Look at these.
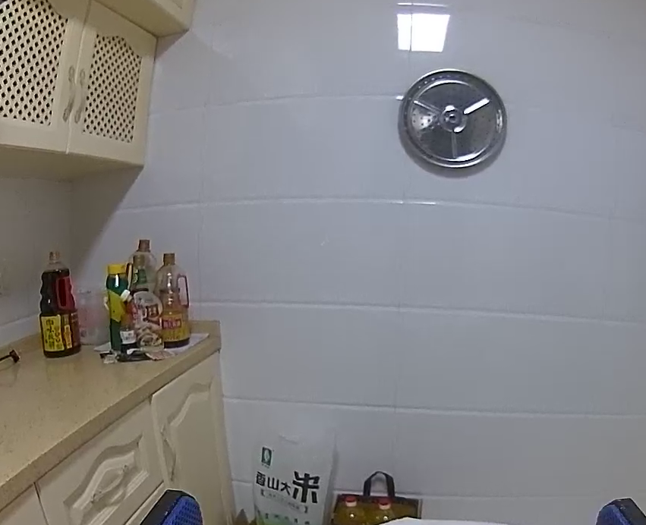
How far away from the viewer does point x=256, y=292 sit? 4.4 feet.
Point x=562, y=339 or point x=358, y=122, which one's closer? Point x=562, y=339.
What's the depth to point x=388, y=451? 4.0 feet.
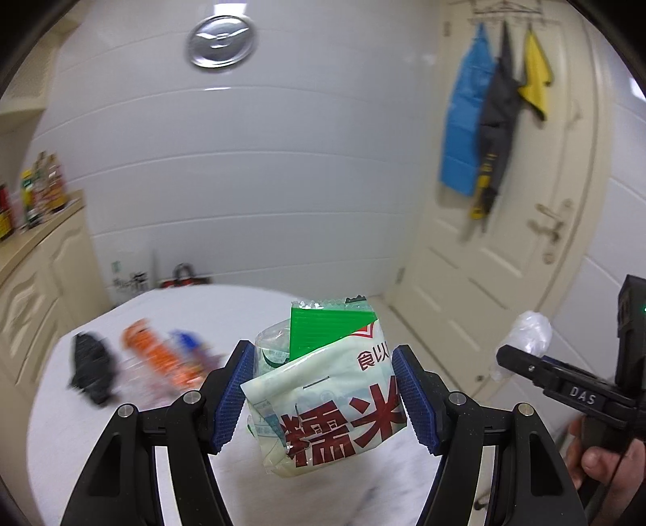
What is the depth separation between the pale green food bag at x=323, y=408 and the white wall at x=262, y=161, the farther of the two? 2.5 feet.
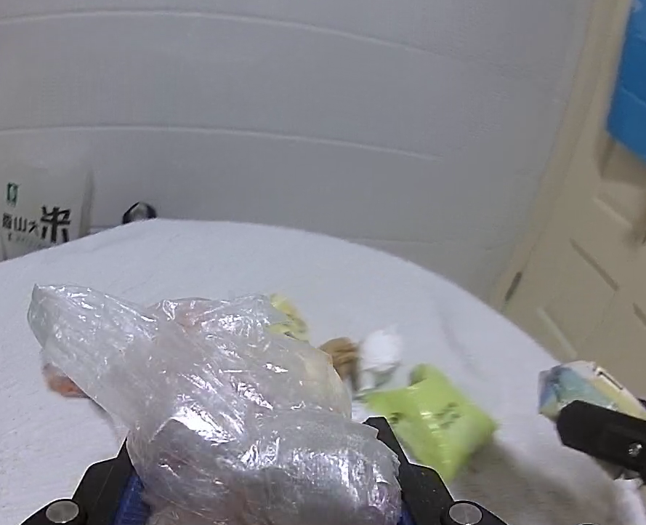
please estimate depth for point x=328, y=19 2.5 feet.
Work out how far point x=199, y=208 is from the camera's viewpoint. 2.9 feet.
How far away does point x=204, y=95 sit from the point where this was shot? 2.6 feet.
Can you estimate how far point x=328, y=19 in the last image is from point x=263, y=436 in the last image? 2.7 feet.
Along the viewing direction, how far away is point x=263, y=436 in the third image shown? 0.3 feet.
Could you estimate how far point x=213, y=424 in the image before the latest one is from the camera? 0.2 feet.
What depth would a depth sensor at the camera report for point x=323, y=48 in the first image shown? 4.2 feet.
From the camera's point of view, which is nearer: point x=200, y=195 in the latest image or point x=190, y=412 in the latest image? Point x=190, y=412 in the latest image.
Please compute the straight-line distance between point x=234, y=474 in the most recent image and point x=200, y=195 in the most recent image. 2.7 feet.
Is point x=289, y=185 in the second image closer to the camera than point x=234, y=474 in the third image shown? No.
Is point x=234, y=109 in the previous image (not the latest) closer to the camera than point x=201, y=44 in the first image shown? Yes.
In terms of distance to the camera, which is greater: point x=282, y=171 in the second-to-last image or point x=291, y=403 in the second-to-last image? Point x=282, y=171 in the second-to-last image.
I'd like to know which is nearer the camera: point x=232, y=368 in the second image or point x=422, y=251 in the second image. Point x=232, y=368 in the second image.
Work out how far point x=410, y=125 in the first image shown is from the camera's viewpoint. 4.0 feet.
